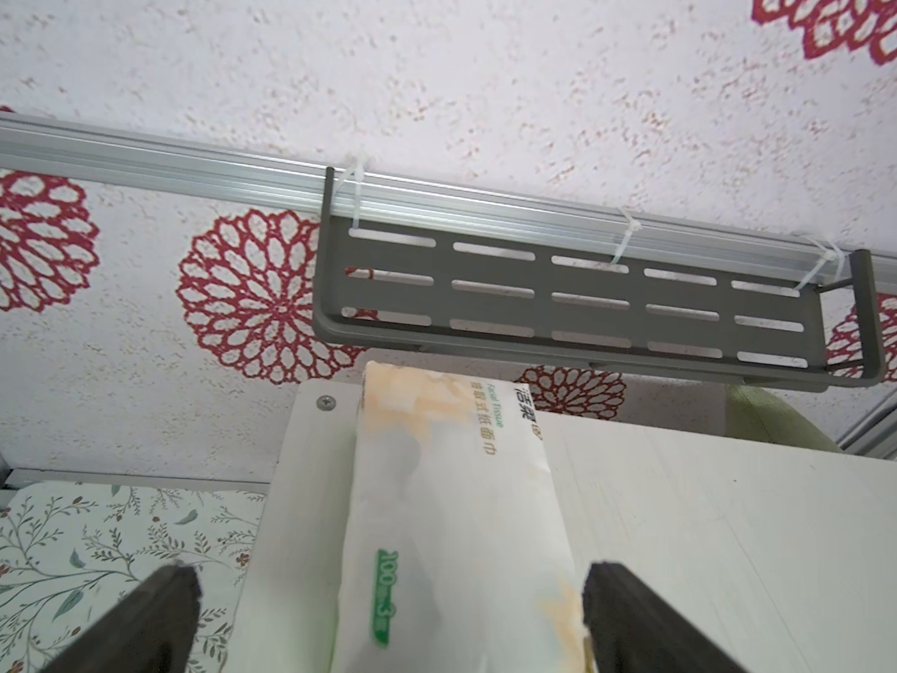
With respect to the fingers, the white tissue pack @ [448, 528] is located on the right.
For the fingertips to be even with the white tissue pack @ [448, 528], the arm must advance 1.6 in.
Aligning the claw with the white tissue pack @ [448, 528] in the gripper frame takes 0.6 in to the right and 1.2 in down.
